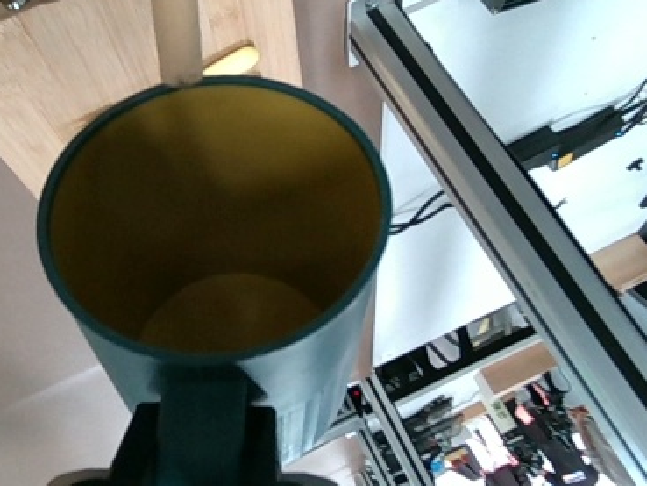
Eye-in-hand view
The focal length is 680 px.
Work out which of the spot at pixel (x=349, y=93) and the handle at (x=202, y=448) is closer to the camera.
the handle at (x=202, y=448)

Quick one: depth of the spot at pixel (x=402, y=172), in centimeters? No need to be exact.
84 cm

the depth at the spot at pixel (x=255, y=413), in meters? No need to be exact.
0.16 m

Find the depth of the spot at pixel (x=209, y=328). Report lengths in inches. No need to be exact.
8 in

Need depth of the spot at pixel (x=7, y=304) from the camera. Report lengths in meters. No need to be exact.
0.67 m

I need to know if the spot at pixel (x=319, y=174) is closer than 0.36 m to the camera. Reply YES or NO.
YES

